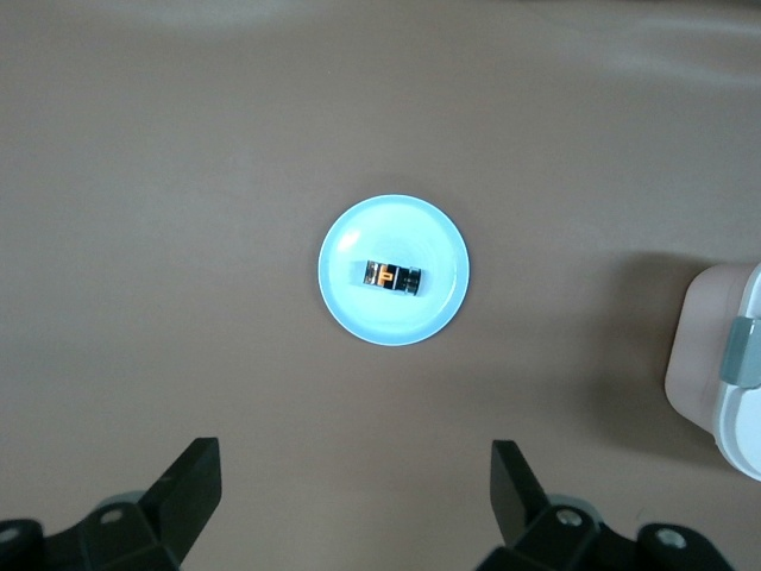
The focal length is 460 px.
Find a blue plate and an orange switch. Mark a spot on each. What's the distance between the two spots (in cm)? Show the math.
Blue plate: pixel (356, 307), depth ≈ 58.4 cm
Orange switch: pixel (392, 277), depth ≈ 54.8 cm
Difference in the image plane ≈ 5.9 cm
Depth difference = 58.4 − 54.8 = 3.6 cm
Straight-line distance = √(difference in the image plane² + depth difference²) = √(5.9² + 3.6²) = 6.9 cm
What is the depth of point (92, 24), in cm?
57.5
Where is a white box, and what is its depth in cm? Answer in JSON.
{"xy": [725, 364], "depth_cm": 43.8}
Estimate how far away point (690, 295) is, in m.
0.55
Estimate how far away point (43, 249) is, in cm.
59.1
